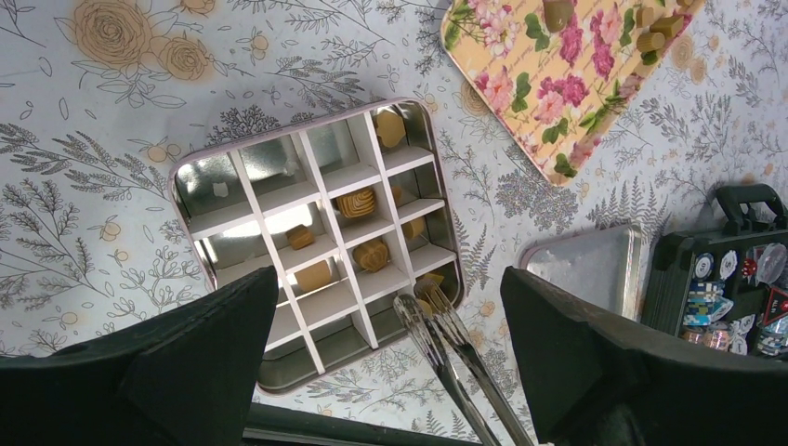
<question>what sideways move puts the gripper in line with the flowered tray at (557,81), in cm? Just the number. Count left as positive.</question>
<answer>-16.1</answer>
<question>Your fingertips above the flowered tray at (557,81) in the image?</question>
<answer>no</answer>
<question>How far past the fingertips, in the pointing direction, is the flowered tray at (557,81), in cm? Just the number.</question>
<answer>28.1</answer>
